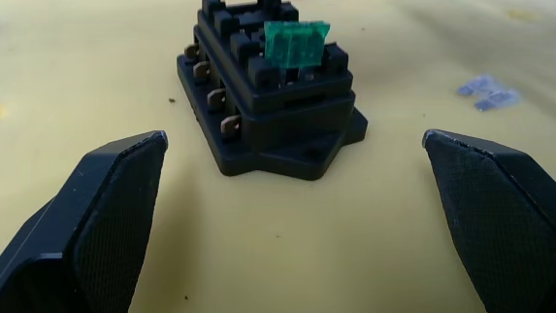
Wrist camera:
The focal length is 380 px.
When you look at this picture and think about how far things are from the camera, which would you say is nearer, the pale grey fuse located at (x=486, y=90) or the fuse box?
The fuse box
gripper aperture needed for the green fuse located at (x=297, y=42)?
Approximately 1.8 cm
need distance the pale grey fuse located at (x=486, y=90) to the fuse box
Approximately 10.8 cm
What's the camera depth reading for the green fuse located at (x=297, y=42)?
Approximately 10.7 cm
